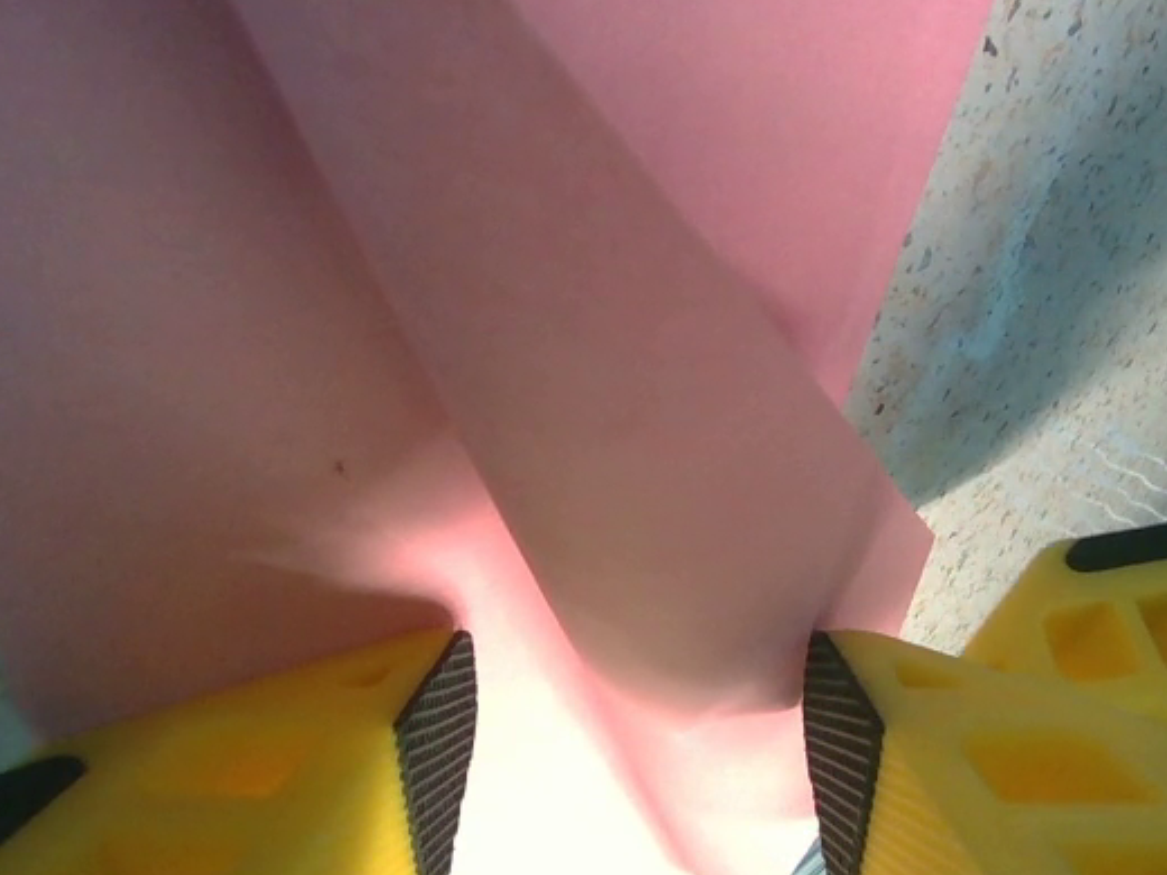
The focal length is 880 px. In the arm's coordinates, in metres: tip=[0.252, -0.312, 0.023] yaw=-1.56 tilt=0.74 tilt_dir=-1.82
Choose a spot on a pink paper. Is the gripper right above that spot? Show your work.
Pink paper: at (582, 259)
Going straight down, the gripper lands at: (595, 628)
Error right in the picture ≈ 0.003 m
Error up in the picture ≈ 0.045 m
Picture right, in the arm's axes = (cos(yaw), sin(yaw)) = (cos(-1.56), sin(-1.56)) = (0.011, -1.000)
Picture up, in the arm's axes = (-sin(yaw), cos(yaw)) = (1.000, 0.011)
Move = error right × picture right + error up × picture up = 0.003 × (0.011, -1.000) + 0.045 × (1.000, 0.011) = (0.045, -0.003) m
Goal = tip + move = (0.252, -0.312) + (0.045, -0.003) = (0.297, -0.315) m
Length of the move = √(0.045² + (-0.003)²) = 0.045 m
Lined up (within 0.02 m)? 0.045 ≥ 0.02, so no
